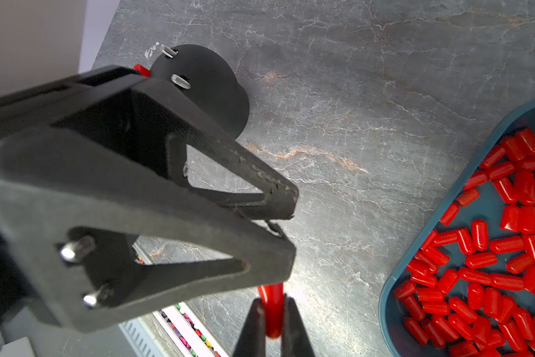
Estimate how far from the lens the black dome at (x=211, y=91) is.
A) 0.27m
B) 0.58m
A) 0.27m
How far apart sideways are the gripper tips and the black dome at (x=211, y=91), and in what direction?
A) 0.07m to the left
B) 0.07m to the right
A) 0.07m to the left
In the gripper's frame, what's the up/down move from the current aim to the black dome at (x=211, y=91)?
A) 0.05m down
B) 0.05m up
B) 0.05m up
